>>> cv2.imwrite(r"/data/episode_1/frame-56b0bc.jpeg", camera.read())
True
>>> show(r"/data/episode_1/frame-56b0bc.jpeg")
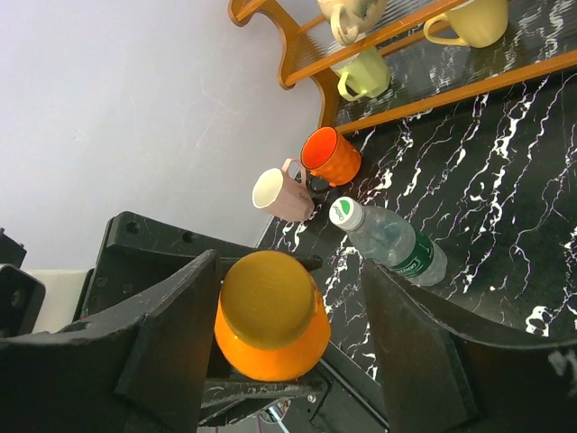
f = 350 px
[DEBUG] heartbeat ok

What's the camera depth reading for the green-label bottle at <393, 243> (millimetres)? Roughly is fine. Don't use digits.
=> three hundred ninety-seven millimetres
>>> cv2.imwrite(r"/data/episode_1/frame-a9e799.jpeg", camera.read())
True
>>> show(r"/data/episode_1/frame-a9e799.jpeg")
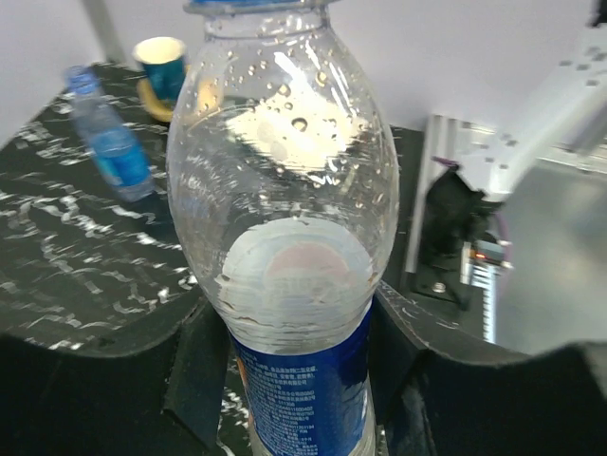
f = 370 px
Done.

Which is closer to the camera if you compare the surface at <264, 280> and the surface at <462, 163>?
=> the surface at <264, 280>
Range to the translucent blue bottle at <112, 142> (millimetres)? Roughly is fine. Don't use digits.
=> five hundred four millimetres
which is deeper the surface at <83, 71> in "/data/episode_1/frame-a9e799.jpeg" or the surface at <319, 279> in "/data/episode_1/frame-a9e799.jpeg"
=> the surface at <83, 71> in "/data/episode_1/frame-a9e799.jpeg"
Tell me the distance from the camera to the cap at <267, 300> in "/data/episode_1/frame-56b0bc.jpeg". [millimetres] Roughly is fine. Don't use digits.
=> one hundred forty-four millimetres
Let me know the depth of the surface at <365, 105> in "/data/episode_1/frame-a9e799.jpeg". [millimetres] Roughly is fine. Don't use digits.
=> eighty-one millimetres
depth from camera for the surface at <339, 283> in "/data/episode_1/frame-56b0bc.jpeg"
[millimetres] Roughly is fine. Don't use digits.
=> six hundred twenty-two millimetres
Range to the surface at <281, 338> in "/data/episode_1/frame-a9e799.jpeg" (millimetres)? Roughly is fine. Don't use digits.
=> ninety-three millimetres
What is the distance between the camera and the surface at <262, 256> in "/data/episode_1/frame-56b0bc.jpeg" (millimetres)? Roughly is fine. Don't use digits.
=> one hundred fifty-one millimetres
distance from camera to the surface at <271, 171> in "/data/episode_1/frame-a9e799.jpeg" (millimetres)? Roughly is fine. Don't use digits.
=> seventy-six millimetres
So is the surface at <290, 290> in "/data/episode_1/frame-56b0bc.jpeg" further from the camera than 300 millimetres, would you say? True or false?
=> false
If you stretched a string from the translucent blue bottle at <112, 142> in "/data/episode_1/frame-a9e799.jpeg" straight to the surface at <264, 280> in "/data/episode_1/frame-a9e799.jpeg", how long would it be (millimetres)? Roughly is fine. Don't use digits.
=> five hundred nine millimetres
